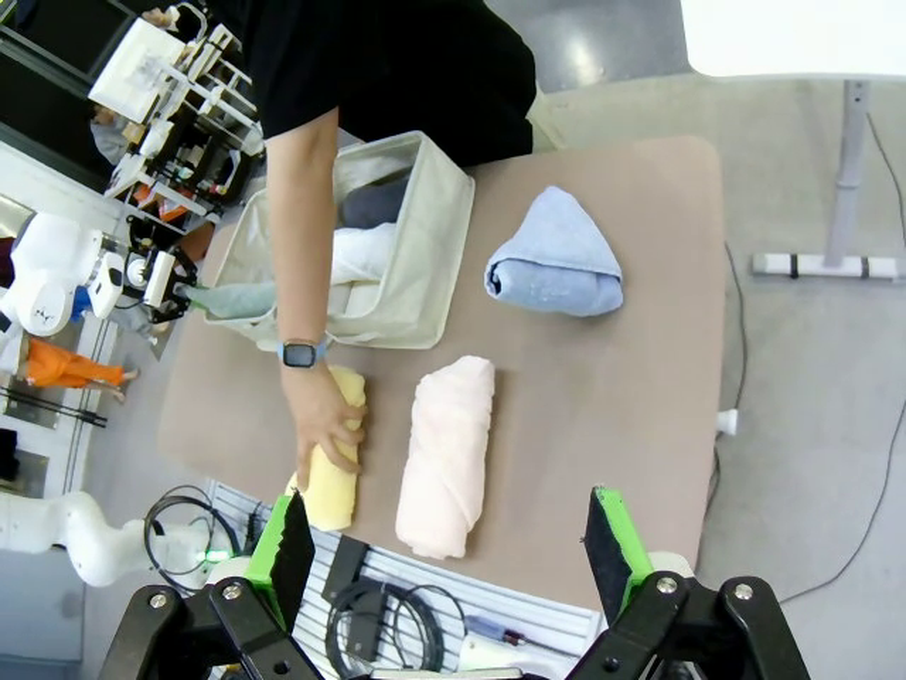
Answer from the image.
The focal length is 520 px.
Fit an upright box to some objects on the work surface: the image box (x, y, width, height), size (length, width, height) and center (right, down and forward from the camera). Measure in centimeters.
- blue folded towel: [486, 187, 137, 130], [20.1, 9.6, 18.2], [12.2, -11.1, 55.5] cm
- white rolled towel: [396, 356, 98, 204], [23.4, 8.8, 7.6], [0.1, 14.3, 60.7] cm

